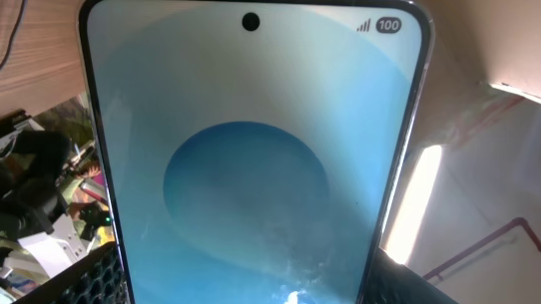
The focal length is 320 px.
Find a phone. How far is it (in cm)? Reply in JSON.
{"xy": [255, 85], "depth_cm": 7.0}
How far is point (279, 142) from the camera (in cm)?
7.5
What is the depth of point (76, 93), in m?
0.783
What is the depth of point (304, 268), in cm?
8.9
